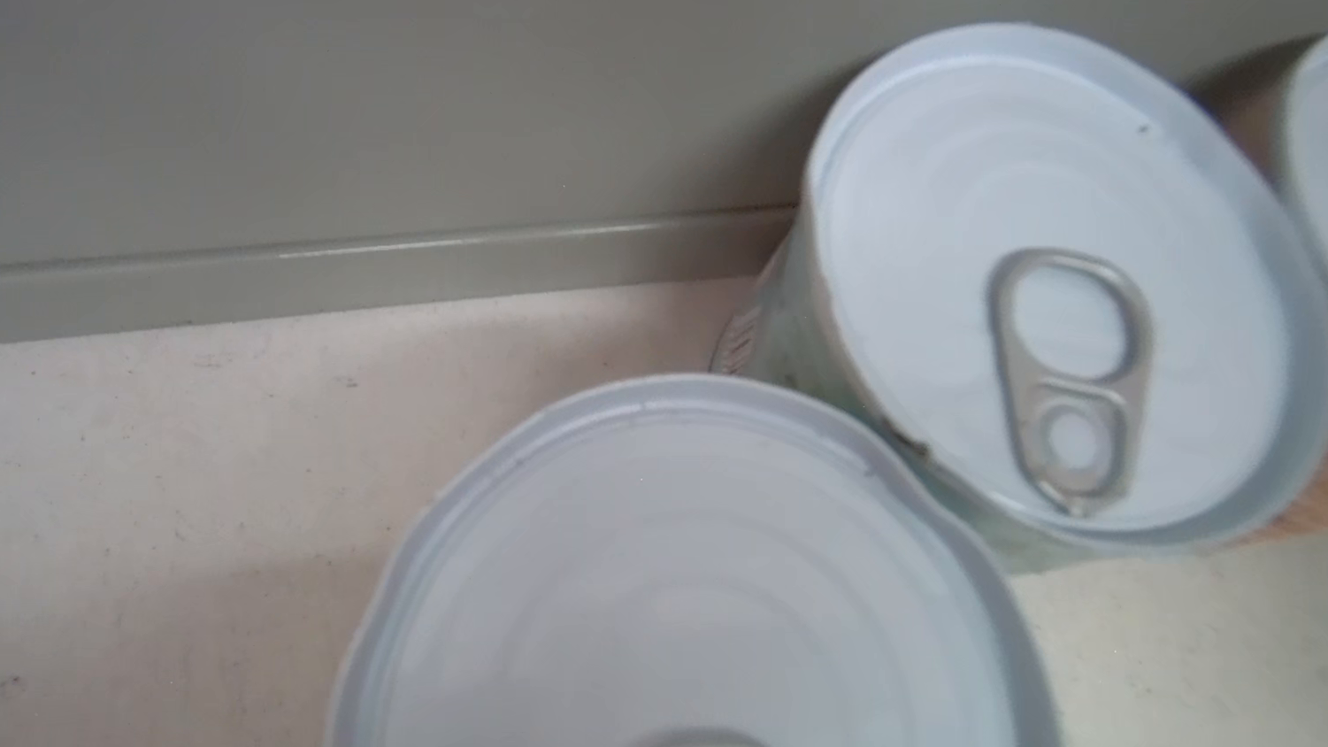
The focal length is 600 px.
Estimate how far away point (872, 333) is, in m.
0.076
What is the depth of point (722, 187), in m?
0.120
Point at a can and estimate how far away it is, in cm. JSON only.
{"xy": [1042, 285], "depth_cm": 8.0}
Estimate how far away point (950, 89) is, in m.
0.086
